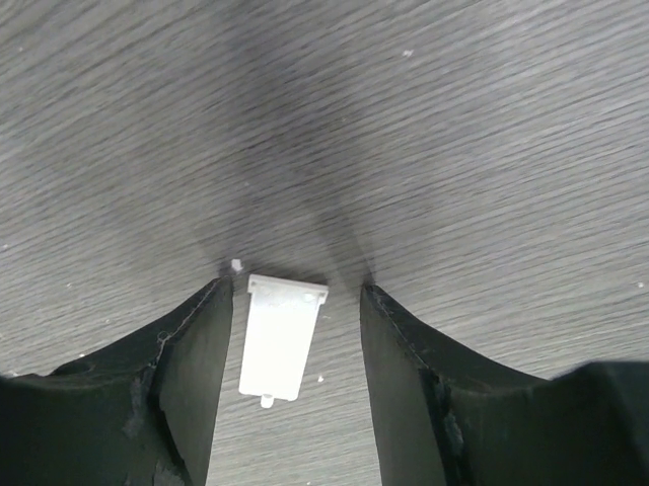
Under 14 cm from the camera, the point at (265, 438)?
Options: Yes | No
No
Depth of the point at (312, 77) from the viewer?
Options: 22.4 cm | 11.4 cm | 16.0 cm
11.4 cm
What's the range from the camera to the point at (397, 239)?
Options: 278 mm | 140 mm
140 mm
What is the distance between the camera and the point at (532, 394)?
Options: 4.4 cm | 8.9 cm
4.4 cm
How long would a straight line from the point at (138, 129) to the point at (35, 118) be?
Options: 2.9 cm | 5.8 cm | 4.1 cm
2.9 cm
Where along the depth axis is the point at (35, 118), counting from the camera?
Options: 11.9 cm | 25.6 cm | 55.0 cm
11.9 cm
